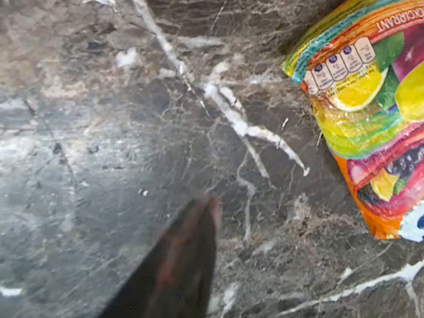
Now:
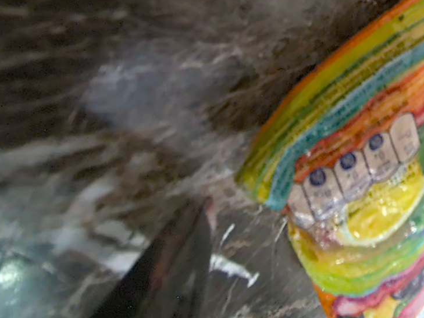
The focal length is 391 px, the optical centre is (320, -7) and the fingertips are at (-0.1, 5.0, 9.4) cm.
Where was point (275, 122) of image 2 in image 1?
[297, 45]
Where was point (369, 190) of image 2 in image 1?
[347, 76]
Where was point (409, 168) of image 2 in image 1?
[370, 67]
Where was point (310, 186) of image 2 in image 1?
[314, 72]
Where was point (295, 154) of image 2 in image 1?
[306, 56]
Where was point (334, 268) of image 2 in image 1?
[336, 128]
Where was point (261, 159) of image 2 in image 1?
[290, 59]
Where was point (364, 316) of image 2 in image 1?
[372, 186]
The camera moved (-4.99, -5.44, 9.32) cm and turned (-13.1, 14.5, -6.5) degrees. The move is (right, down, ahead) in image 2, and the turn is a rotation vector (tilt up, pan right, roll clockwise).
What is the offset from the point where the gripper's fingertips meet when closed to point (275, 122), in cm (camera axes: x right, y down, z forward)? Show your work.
In image 1: (297, 45)
Lens distortion: small
Without the rotation = (297, 45) rotated by (13.1, -14.5, 6.5) degrees = (193, -54)
Disparity in y = -54 - 122 = -176 px
Pixels from centre = -54 - (-7) = -47 px
Depth = (focal length · move down - pixels from centre · move ahead) / disparity = (391 · (-5.44) - (-47) · 9.32) / (-176) = (-2127.04 - (-438.04)) / (-176) = -1689 / (-176) = 9.6 cm
Right of the camera ≈ -1.1 cm
Down from the camera ≈ 3.0 cm
Offset = (right, down, depth) - fingertips = (-1.1, 3.0, 9.6) - (-0.1, 5.0, 9.4) = (-1.0, -2.0, 0.2) cm
Is that point where the fingertips would close? maybe
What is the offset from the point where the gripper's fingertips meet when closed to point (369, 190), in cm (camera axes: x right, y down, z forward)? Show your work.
In image 1: (347, 76)
Lens distortion: small
Without the rotation = (347, 76) rotated by (13.1, -14.5, 6.5) degrees = (243, -17)
Disparity in y = -17 - 190 = -207 px
Pixels from centre = -17 - (-7) = -10 px
Depth = (focal length · move down - pixels from centre · move ahead) / disparity = (391 · (-5.44) - (-10) · 9.32) / (-207) = (-2127.04 - (-93.2)) / (-207) = -2033.84 / (-207) = 9.8 cm
Right of the camera ≈ 1.2 cm
Down from the camera ≈ 4.7 cm
Offset = (right, down, depth) - fingertips = (1.2, 4.7, 9.8) - (-0.1, 5.0, 9.4) = (1.3, -0.3, 0.4) cm
Is that point where the fingertips would close? maybe
